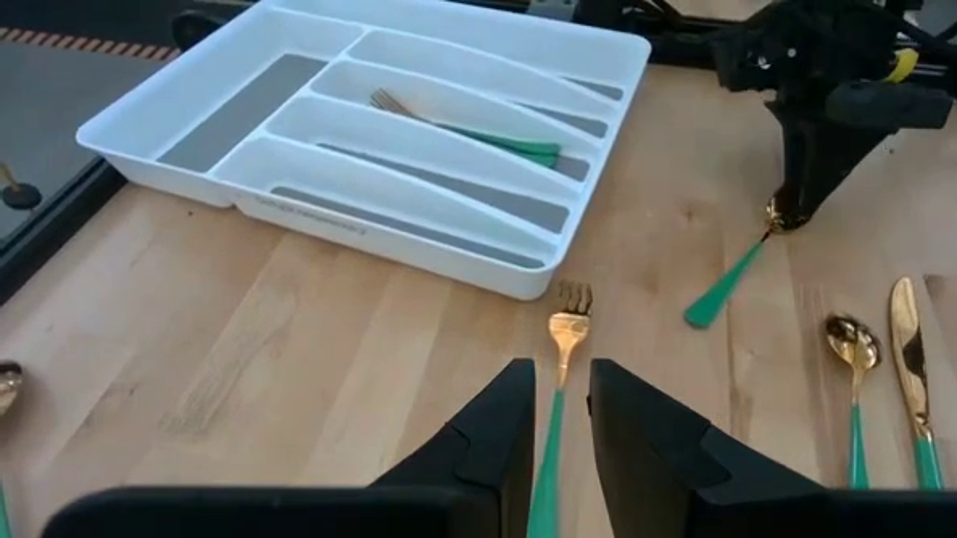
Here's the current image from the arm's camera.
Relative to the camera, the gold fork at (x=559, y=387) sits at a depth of 318 mm.
